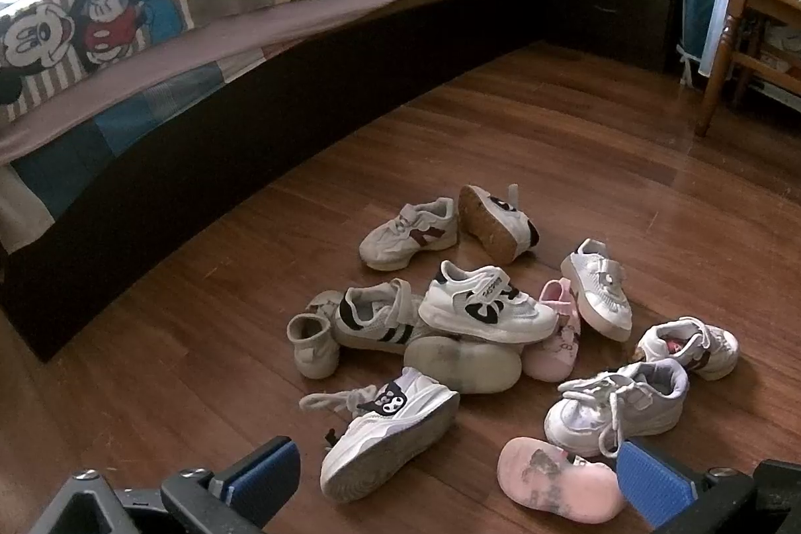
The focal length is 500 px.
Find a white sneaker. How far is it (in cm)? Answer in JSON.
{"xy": [399, 419], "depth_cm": 47.4}
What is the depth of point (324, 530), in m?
0.465
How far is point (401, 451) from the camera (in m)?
0.490
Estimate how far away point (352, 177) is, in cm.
90.1
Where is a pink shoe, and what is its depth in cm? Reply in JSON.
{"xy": [549, 360], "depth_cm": 58.0}
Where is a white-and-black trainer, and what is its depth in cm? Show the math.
Position in the image: (480, 303)
Edge pixels: (427, 290), (557, 317)
Span in pixels = sqrt((557 - 427)^2 + (317 - 290)^2) = 133 px
Real span ≈ 15.3 cm
Depth = focal length * real span / span in pixels = 500 * 15.3 / 133 = 57.5 cm
